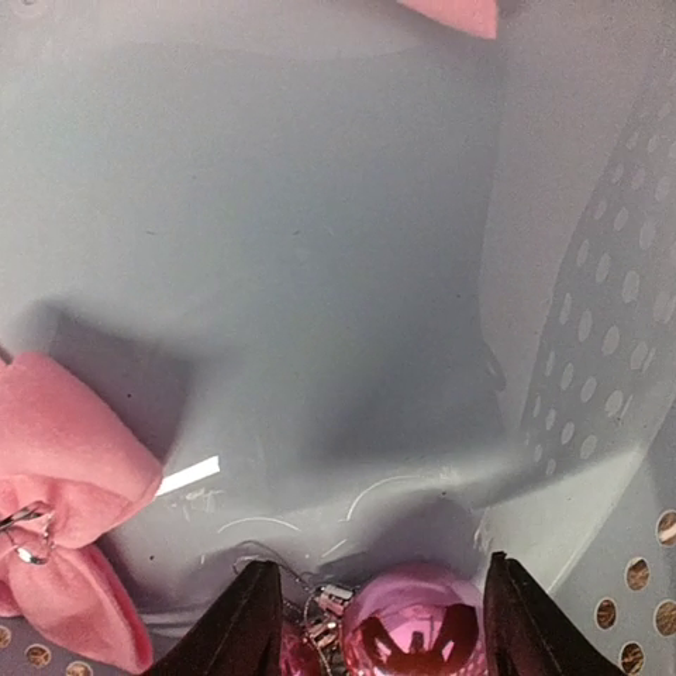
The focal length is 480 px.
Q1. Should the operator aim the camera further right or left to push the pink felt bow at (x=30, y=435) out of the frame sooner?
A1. right

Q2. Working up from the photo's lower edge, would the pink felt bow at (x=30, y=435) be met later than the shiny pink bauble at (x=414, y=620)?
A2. yes

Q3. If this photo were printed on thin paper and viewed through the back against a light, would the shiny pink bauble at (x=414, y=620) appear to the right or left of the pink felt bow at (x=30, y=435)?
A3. left

